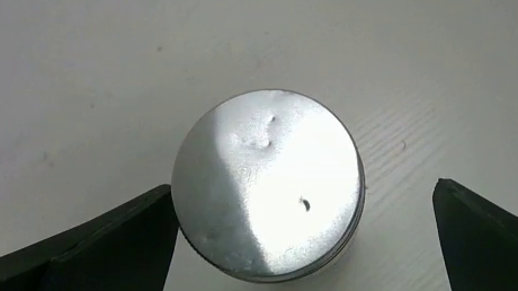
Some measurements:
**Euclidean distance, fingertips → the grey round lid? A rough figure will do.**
Estimated at 2 cm.

